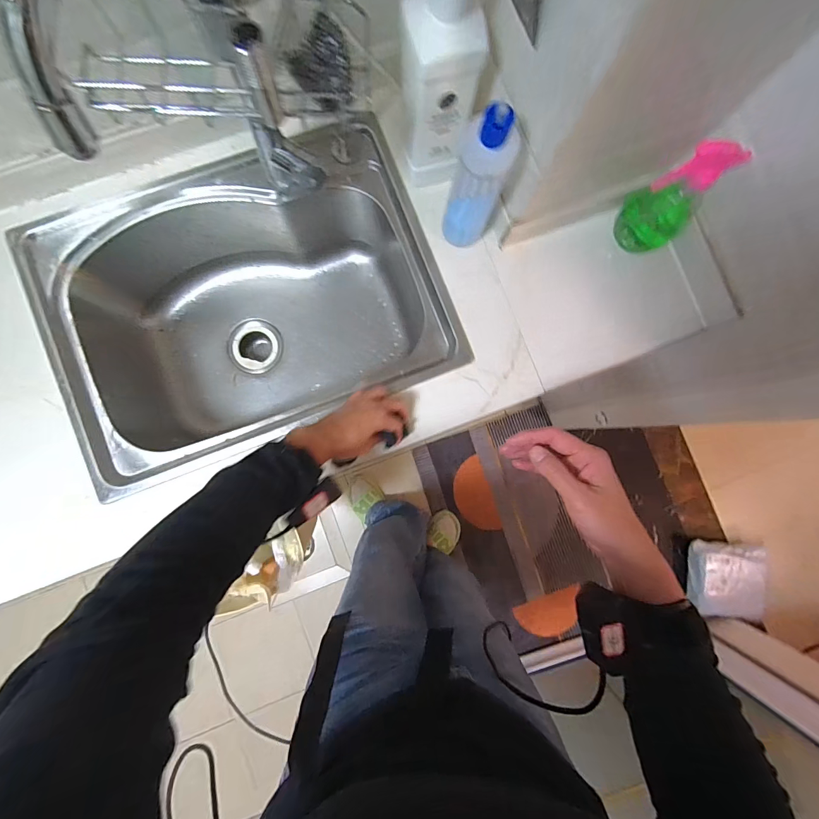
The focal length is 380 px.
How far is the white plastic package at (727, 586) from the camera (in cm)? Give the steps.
Endpoints: (727, 542), (727, 618)
Physical span ≈ 24.3 cm
Span in pixels = 618 - 542 = 76 px
Depth = focal length × physical span / span in pixels = 380 × 24.3 / 76 = 121.5 cm
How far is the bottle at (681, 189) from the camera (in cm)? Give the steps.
Endpoints: (616, 242), (747, 148)
Physical span ≈ 22.2 cm
Span in pixels = √((747 - 616)² + (242 - 148)²) = 161 px
Depth = focal length × physical span / span in pixels = 380 × 22.2 / 161 = 52.4 cm
